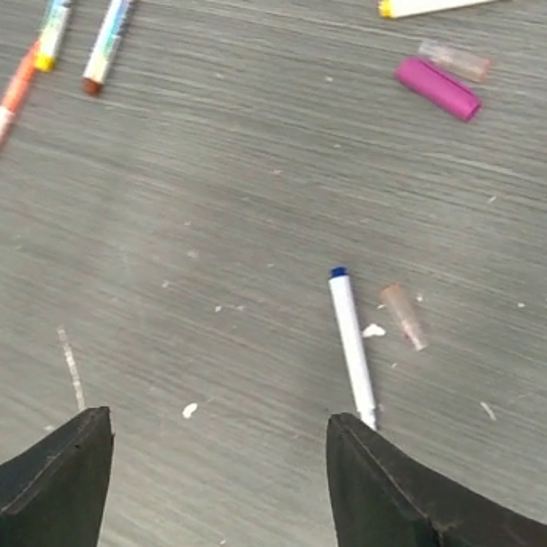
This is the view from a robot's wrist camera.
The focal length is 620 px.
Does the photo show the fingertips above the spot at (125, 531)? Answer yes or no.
Yes

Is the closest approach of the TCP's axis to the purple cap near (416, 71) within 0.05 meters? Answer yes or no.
No

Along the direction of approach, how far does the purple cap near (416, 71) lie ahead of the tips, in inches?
8.1 inches

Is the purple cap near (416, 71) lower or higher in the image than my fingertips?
Higher

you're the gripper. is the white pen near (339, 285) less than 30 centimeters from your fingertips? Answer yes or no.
Yes

